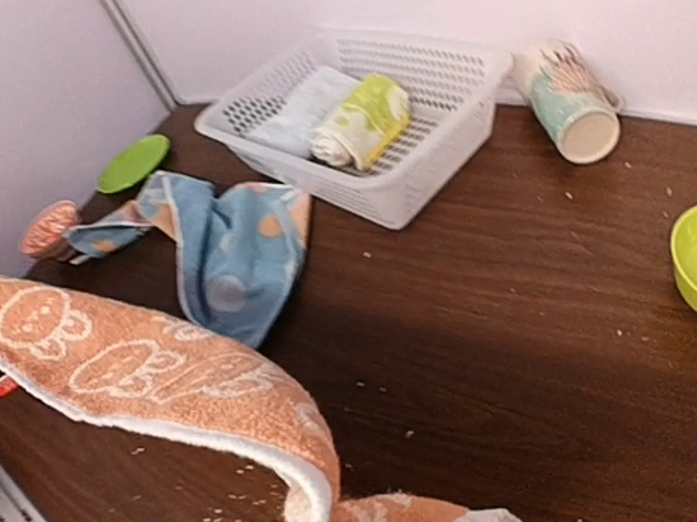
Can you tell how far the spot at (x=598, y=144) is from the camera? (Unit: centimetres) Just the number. 50.3
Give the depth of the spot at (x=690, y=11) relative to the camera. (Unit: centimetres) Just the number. 44.3
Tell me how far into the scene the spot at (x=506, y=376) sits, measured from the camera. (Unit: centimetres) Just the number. 40.1
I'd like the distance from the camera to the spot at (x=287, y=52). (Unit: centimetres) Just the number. 70.3
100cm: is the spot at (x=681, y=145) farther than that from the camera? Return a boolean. false
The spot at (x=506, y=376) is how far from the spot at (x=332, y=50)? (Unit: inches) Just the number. 21.5
